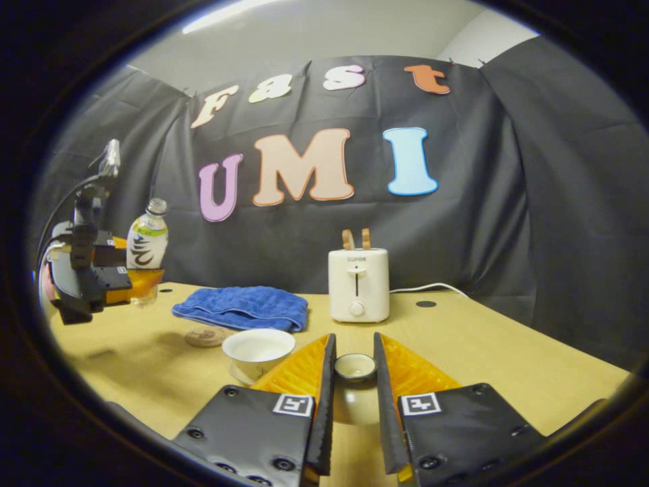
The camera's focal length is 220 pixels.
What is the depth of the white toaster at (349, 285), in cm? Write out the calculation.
Physical size ≈ 13.6 cm
Endpoints: (328, 286), (388, 285)
Apparent size = √((388 − 328)² + (286 − 285)²) = 60 px
Distance from the camera = focal length × physical size / apparent size = 220 × 13.6 / 60 = 49.9 cm
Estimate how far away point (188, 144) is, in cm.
78.6
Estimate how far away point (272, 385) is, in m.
0.076
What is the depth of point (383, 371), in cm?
9.4
